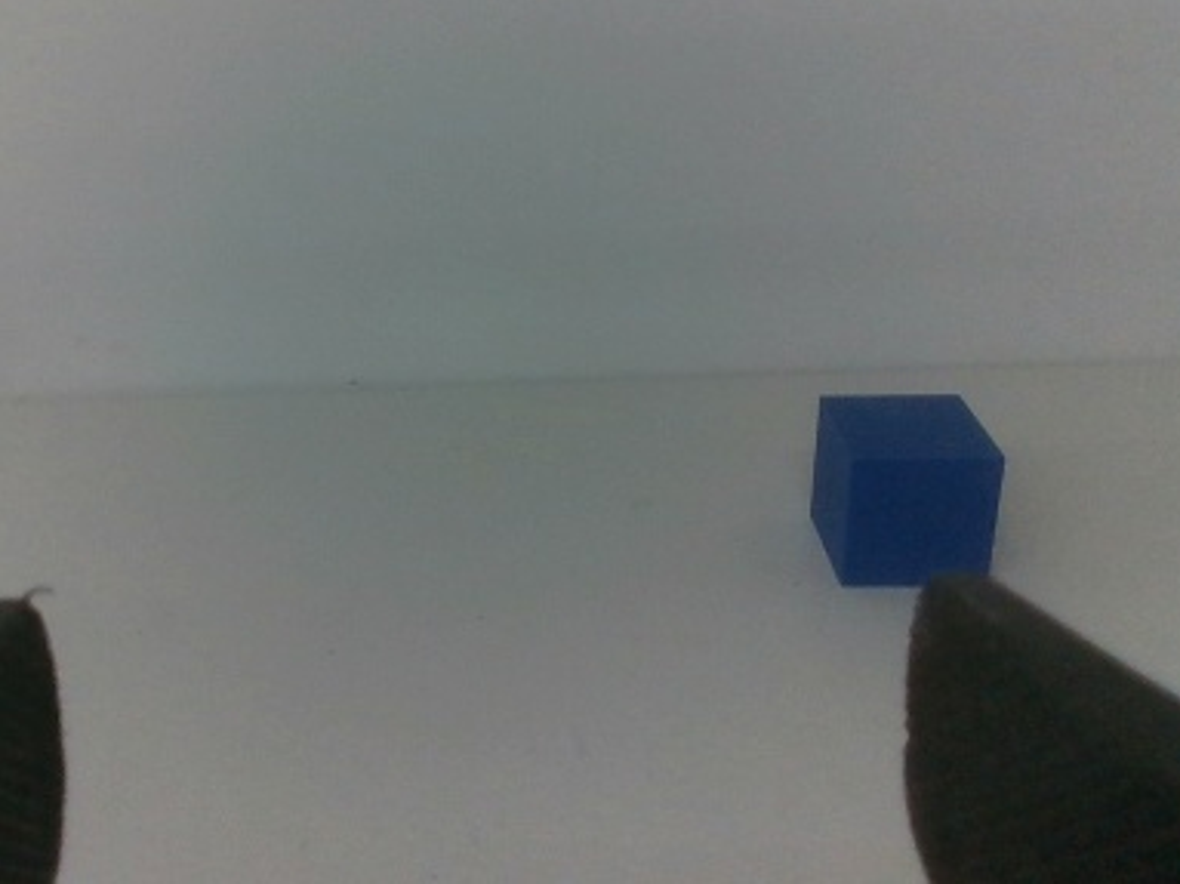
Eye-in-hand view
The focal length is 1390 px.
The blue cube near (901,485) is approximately 0.060 metres in width.
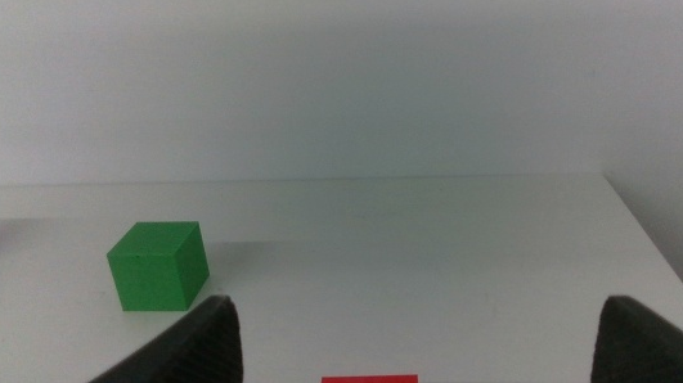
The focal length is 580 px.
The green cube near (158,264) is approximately 0.071 metres in width.
